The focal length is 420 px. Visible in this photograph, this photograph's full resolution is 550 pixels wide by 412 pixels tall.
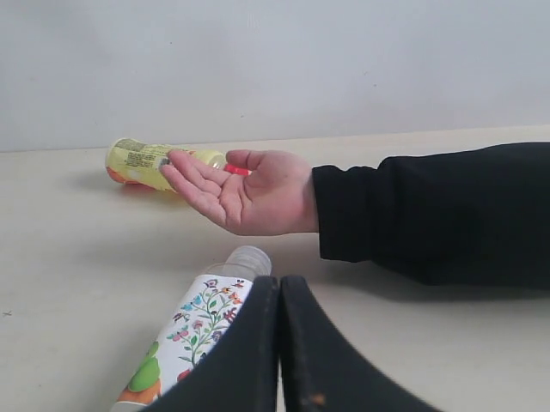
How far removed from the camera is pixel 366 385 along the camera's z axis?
0.067m

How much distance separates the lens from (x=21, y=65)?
649mm

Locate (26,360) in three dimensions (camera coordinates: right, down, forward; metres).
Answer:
(-0.203, 0.141, 0.351)

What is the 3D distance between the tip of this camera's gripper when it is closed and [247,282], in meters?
0.202

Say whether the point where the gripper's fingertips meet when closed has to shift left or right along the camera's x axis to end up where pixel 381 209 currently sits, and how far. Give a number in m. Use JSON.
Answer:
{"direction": "right", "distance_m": 0.085}

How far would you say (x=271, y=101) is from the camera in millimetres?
662

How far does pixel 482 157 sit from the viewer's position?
340 mm

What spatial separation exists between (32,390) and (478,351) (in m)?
0.340

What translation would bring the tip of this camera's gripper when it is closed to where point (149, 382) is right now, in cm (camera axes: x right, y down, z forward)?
(-7.3, 7.8, 12.7)

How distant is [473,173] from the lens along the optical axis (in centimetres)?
32.9

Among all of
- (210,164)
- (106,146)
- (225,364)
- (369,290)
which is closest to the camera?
(225,364)

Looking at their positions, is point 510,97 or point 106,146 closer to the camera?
point 510,97

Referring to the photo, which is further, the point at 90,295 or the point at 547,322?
the point at 90,295

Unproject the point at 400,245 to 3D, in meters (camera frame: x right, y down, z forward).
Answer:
(0.102, 0.044, 0.342)

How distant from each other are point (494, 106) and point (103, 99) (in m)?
0.601

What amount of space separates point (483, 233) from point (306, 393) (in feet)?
0.959

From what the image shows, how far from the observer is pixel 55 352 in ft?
1.171

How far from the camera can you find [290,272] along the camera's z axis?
0.416m

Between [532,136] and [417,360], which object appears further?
[532,136]

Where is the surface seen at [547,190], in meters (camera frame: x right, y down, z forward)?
(0.196, 0.000, 0.306)

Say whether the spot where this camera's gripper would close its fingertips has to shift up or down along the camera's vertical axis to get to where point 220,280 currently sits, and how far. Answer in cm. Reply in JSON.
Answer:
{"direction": "down", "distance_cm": 3.5}

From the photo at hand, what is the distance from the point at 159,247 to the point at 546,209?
365 mm

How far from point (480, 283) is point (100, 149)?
0.608 metres

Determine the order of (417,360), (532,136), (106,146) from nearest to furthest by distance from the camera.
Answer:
1. (417,360)
2. (532,136)
3. (106,146)

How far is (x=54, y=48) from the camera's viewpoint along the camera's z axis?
63.2 cm

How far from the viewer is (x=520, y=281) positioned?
1.080 ft

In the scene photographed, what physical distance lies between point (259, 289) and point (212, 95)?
1.935ft
